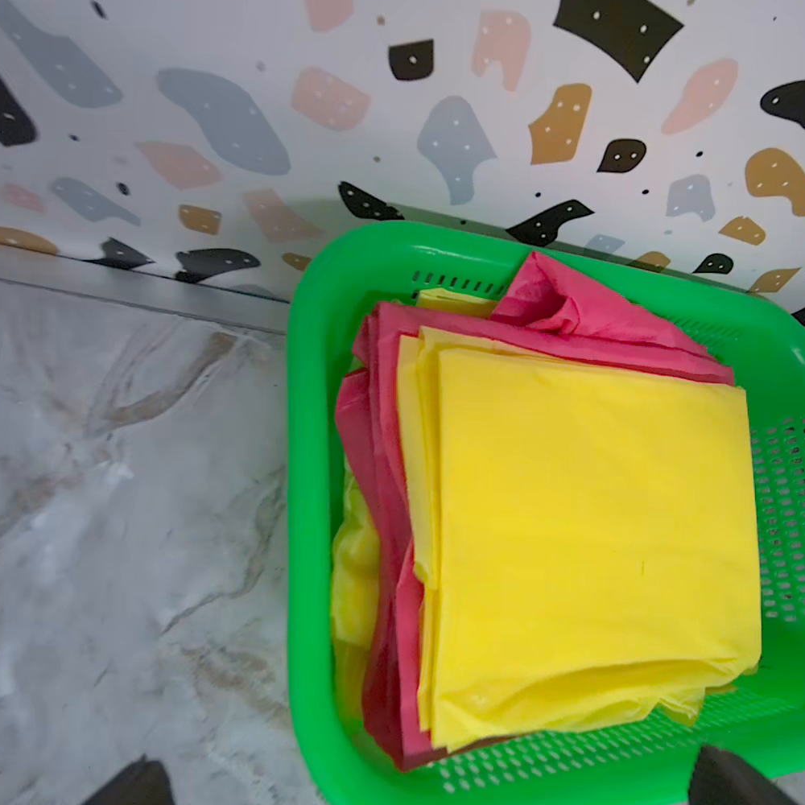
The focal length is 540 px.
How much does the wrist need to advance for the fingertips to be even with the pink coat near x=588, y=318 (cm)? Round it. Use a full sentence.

The gripper's remaining advance to be level with the pink coat near x=588, y=318 is 23 cm.

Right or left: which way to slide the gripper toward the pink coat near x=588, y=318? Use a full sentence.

To center on the pink coat near x=588, y=318, the arm must translate right.

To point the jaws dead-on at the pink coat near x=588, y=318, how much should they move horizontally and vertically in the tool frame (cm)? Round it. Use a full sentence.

Aligning the claw with the pink coat near x=588, y=318 in the gripper frame takes 8 cm to the right and 3 cm up.

